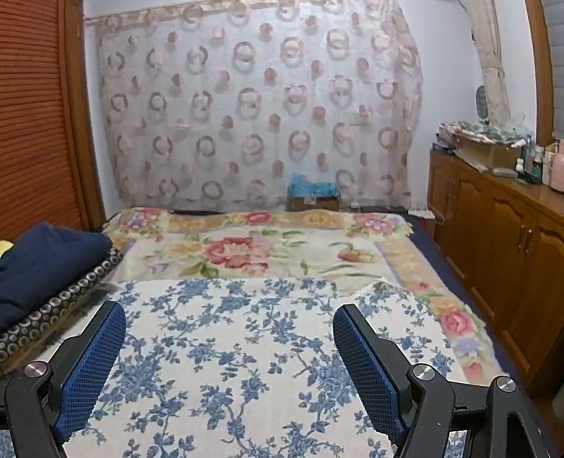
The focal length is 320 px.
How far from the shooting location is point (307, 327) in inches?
16.23

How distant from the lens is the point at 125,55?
5.973ft

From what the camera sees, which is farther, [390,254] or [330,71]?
[330,71]

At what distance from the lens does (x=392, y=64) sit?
1836mm

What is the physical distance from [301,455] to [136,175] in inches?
90.35

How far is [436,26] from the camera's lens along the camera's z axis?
1.725 meters

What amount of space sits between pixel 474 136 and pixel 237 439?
171.9 centimetres

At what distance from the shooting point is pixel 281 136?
6.791ft

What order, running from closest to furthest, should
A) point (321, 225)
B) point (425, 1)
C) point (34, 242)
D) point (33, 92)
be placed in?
point (34, 242)
point (33, 92)
point (321, 225)
point (425, 1)

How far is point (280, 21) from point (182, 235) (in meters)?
1.520

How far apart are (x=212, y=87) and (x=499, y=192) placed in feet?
6.010

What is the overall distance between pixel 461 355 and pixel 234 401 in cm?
63.0

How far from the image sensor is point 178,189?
2198 millimetres

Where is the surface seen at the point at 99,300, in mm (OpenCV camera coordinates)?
(-293, 121, 448)

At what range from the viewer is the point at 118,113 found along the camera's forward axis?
1978 mm

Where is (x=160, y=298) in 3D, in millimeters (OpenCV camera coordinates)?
(-189, 110, 466)

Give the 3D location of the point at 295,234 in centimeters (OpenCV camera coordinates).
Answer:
(5.9, 2.2, 137.1)

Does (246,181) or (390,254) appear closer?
(390,254)

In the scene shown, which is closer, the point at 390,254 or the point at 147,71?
the point at 390,254

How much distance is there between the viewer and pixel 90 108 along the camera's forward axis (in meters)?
1.921

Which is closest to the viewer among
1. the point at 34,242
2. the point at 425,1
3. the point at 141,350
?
the point at 141,350

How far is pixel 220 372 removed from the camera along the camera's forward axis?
333 millimetres

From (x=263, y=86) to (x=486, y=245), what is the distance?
5.416 ft
